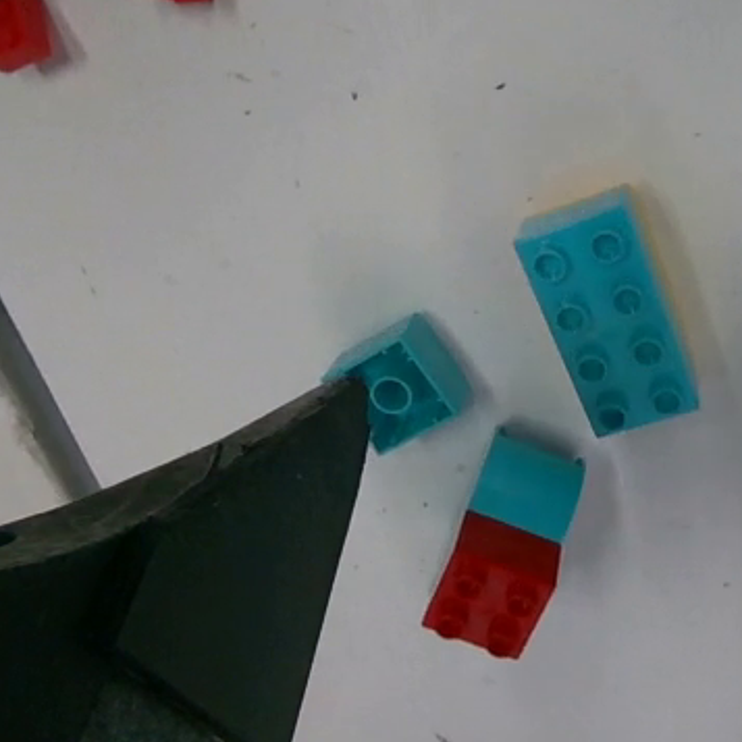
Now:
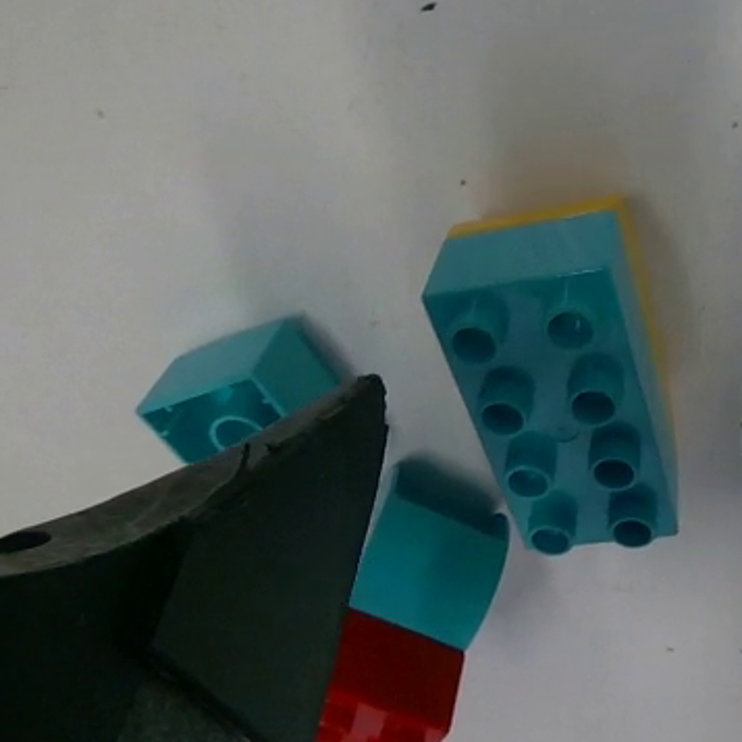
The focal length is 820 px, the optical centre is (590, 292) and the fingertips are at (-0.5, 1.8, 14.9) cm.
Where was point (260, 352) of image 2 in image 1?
[401, 329]
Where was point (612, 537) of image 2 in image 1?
[653, 409]
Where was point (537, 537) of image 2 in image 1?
[603, 415]
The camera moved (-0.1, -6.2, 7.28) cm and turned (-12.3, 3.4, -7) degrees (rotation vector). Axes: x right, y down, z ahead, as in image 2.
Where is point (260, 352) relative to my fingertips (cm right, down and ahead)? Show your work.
Same point in image 1: (401, 329)
Lens distortion: small
With the camera's turn undone = (401, 329) rotated by (12.3, -3.4, 7) degrees = (353, 124)
Shift in y = 124 - 352 = -228 px
Pixels from centre = 124 - 292 = -168 px
Depth = (focal length * move down - pixels from centre * move ahead) / shift = (820 * (-6.2) - (-168) * 7.28) / (-228) = (-5084 - (-1223.04)) / (-228) = -3860.96 / (-228) = 16.9 cm
Right of the camera = (x - centre x) * depth / focal length = (260 - 590) * 16.9 / 820 = -6.8 cm
Down from the camera = (y - centre y) * depth / focal length = (352 - 292) * 16.9 / 820 = 1.2 cm
From the fingertips = (right, down, depth) - fingertips = (-6.8, 1.2, 16.9) - (-0.5, 1.8, 14.9) = (-6.3, -0.6, 2.0) cm
Between the fingers? no
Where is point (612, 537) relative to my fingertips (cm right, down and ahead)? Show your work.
Same point in image 1: (653, 409)
Lens distortion: small
With the camera's turn undone = (653, 409) rotated by (12.3, -3.4, 7) degrees = (600, 236)
Shift in y = 236 - 537 = -301 px
Pixels from centre = 236 - 292 = -56 px
Depth = (focal length * move down - pixels from centre * move ahead) / shift = (820 * (-6.2) - (-56) * 7.28) / (-301) = (-5084 - (-407.68)) / (-301) = -4676.32 / (-301) = 15.5 cm
Right of the camera = (x - centre x) * depth / focal length = (612 - 590) * 15.5 / 820 = 0.4 cm
Down from the camera = (y - centre y) * depth / focal length = (537 - 292) * 15.5 / 820 = 4.6 cm
From the fingertips = (right, down, depth) - fingertips = (0.4, 4.6, 15.5) - (-0.5, 1.8, 14.9) = (0.9, 2.8, 0.6) cm
Between the fingers? no
